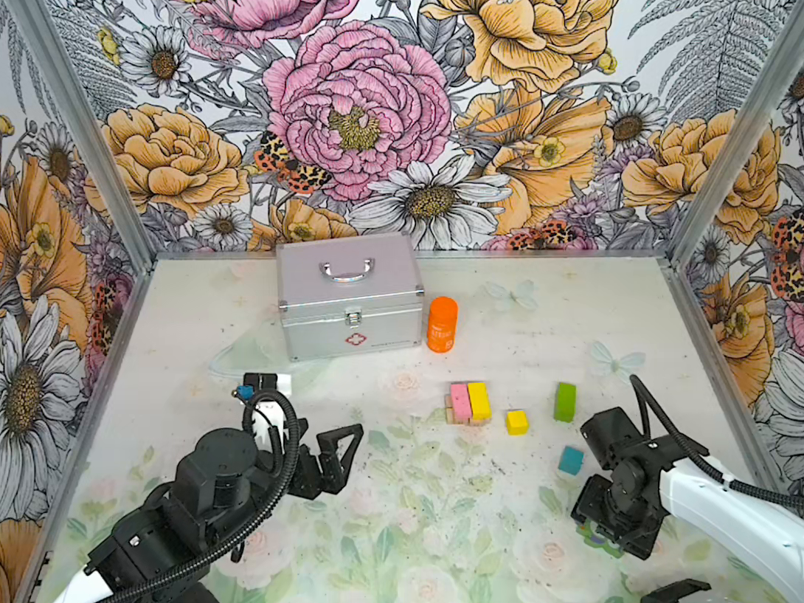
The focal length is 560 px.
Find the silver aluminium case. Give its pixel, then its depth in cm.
(347, 296), 98.0 cm
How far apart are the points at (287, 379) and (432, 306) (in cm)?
43.3
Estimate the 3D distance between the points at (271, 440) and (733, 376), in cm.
91.8
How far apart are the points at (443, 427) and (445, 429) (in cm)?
0.5
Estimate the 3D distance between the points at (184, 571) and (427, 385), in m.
0.62
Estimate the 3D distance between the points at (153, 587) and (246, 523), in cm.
12.2
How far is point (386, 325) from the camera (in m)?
1.01
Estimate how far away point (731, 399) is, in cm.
105.3
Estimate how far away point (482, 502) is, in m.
0.89
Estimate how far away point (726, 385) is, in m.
1.09
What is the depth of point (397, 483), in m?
0.91
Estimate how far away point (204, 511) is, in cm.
51.8
